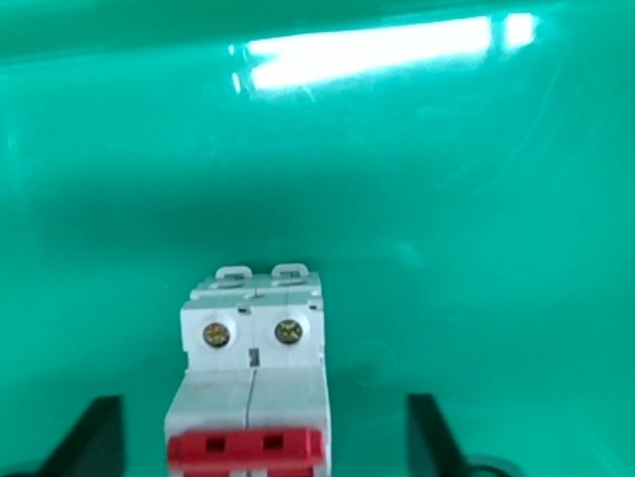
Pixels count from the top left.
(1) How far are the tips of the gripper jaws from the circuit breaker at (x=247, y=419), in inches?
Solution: Around 1.7 in.
